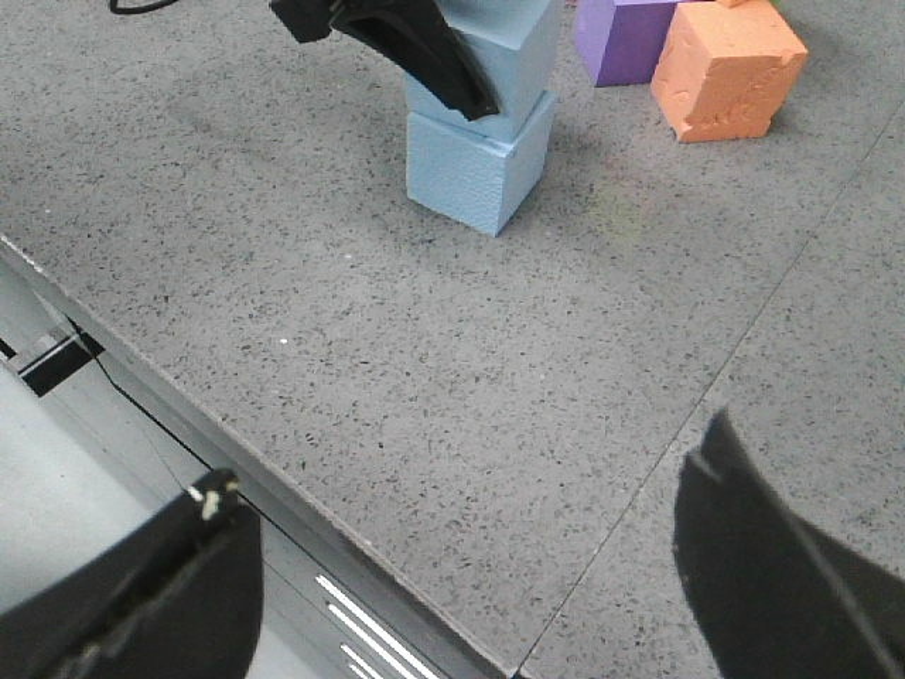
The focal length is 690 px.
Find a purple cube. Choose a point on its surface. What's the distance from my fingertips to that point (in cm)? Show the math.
Where the fingertips would meet: at (466, 514), depth: about 11.7 cm
Purple cube: at (620, 34), depth: about 45.3 cm
Ahead = object depth - fingertip depth = 45.3 - 11.7 = 33.6 cm
Right of the fingertips: about 10.8 cm
Down from the fingertips: about -21.8 cm
Distance = sqrt(ahead^2 + right^2 + down^2) = sqrt(33.6^2 + 10.8^2 + (-21.8)^2) = 41.5 cm
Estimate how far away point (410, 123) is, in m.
0.367
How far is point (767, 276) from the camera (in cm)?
39.0
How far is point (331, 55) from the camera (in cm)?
49.1
